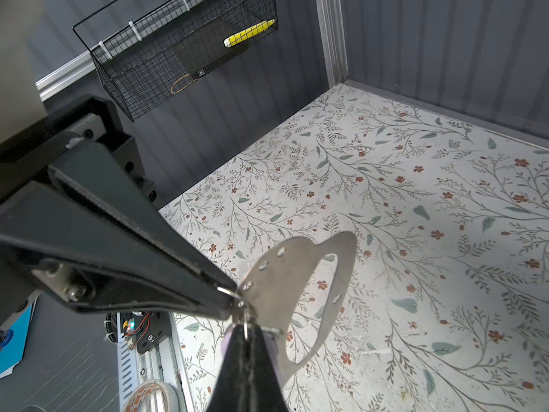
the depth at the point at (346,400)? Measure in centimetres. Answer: 34.6 centimetres.
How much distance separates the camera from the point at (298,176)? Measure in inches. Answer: 24.3 inches.
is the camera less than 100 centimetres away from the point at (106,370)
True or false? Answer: True.
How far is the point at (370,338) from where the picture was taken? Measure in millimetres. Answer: 379 millimetres.
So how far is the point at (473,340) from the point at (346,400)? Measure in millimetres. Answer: 175 millimetres.
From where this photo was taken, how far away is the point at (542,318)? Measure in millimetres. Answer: 344 millimetres.
